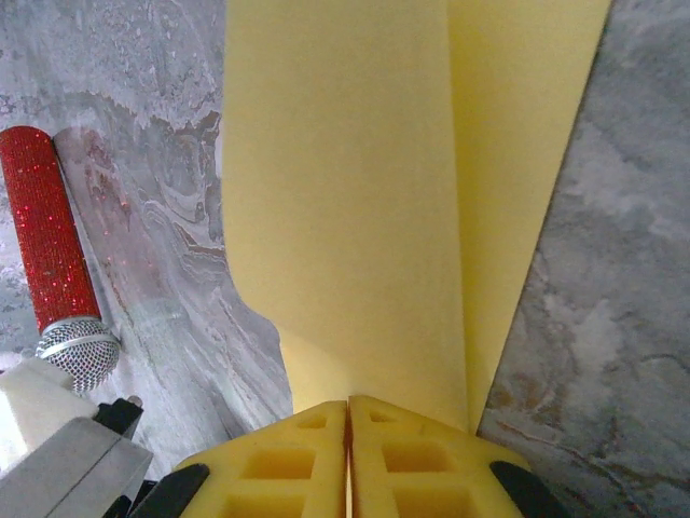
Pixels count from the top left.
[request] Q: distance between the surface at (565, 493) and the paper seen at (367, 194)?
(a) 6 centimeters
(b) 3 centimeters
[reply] (a)
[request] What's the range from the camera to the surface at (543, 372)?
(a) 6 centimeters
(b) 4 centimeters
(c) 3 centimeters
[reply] (a)
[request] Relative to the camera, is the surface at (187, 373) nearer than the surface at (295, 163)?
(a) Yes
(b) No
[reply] (b)
